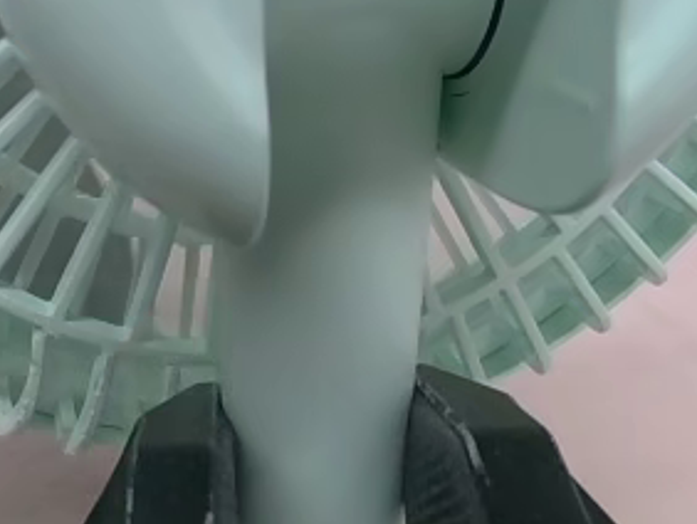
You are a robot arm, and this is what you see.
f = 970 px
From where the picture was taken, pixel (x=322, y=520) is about 0.088 m away.
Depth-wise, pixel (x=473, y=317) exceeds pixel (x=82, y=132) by 0.055 m.
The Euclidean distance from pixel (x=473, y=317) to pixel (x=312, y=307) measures 0.041 m.
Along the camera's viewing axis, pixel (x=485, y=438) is 0.075 m out.
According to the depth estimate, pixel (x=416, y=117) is 0.075 m from the camera.
